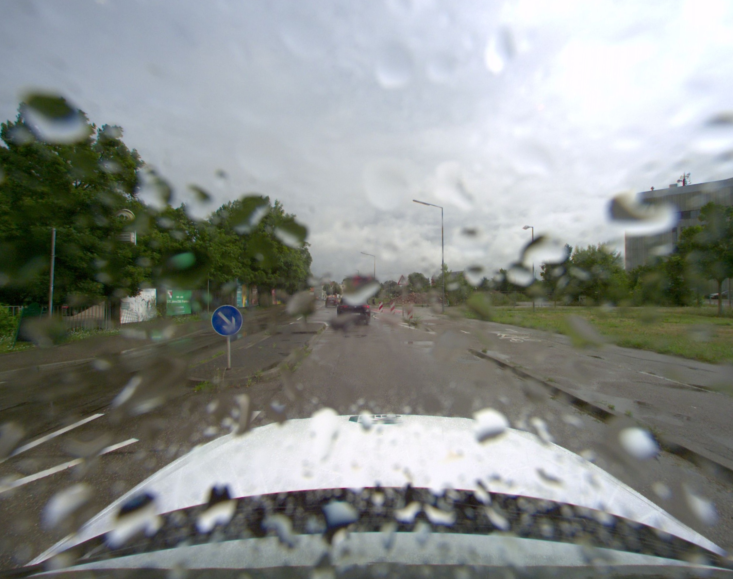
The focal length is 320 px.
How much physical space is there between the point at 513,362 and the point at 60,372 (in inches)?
392

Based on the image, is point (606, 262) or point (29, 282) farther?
point (606, 262)

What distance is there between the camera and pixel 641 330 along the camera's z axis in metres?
10.5

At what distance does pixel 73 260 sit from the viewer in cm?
1173

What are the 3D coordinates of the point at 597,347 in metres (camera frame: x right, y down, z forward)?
(5.88, 1.47, 7.97)

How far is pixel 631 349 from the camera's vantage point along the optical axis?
295 inches

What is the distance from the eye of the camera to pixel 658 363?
6.05 m

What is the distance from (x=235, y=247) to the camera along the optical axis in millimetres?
28963

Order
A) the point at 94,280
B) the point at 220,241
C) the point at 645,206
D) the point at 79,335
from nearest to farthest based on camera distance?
the point at 79,335, the point at 94,280, the point at 220,241, the point at 645,206

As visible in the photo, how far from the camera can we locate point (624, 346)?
8.01 m

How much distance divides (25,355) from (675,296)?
5294 centimetres

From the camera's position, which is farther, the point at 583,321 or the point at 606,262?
the point at 606,262

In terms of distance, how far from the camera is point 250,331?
6533 millimetres

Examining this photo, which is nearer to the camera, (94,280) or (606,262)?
(94,280)

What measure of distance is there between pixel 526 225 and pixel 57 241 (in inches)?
1162

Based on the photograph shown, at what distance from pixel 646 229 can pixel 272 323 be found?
9537cm

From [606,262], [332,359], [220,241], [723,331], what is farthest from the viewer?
[606,262]

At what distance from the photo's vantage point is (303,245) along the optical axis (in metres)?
67.6

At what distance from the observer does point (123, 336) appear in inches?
486

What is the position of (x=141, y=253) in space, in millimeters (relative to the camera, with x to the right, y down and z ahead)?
(-10658, -1681, 15225)

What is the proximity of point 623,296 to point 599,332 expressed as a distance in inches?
1494

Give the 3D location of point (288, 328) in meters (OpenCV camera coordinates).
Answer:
(-1.60, 0.79, 6.46)

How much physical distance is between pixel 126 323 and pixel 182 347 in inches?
487
